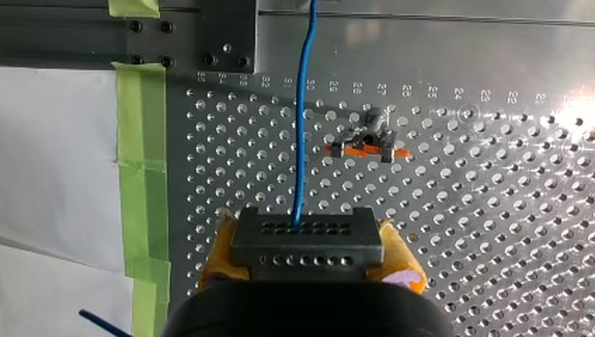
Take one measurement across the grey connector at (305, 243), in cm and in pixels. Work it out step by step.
Physical size: about 4.4 cm
Endpoints: (232, 243), (380, 243)
Size in pixels = 380 - 232 = 148 px
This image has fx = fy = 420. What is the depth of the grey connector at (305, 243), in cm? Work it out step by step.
Depth = focal length * physical size / size in pixels = 420 * 4.4 / 148 = 12.5 cm
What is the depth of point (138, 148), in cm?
40.8
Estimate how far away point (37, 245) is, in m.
0.469
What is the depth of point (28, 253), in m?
0.473
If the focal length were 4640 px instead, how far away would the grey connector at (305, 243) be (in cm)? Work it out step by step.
Depth = focal length * physical size / size in pixels = 4640 * 4.4 / 148 = 137.9 cm
